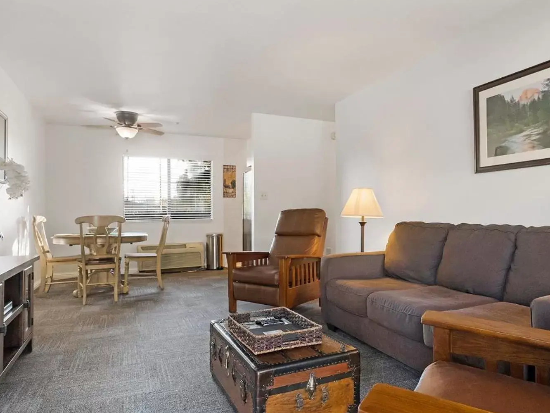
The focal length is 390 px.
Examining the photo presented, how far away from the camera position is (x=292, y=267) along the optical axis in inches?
136

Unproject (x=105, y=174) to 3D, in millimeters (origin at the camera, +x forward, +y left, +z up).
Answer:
(6655, 2708, 514)

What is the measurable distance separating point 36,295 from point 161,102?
268 cm

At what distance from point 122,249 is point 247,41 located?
4.47 meters

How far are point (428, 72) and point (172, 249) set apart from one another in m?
4.81

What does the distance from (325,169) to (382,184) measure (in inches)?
71.0

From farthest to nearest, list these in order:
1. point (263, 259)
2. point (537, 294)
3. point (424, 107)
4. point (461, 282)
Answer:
point (263, 259) > point (424, 107) > point (461, 282) > point (537, 294)

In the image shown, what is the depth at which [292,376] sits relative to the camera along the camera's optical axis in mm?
1615

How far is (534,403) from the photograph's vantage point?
3.23 feet

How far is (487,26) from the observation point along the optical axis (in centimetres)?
287

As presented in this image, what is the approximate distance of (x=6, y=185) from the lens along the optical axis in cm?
395

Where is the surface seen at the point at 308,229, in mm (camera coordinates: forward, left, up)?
(3967, -349, -232)

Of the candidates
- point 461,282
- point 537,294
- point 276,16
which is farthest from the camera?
point 276,16

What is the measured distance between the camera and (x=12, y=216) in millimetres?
4342

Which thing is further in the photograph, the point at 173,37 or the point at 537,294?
the point at 173,37

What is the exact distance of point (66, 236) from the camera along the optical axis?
4.63m

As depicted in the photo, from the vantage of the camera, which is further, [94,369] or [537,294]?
[94,369]

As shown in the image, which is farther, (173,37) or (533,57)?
(173,37)

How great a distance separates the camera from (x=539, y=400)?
1.00 meters

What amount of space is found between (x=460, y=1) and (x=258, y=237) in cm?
375

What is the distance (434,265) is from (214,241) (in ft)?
15.4

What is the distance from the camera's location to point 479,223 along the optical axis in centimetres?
292

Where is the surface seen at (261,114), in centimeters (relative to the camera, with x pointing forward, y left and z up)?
(549, 16, 126)
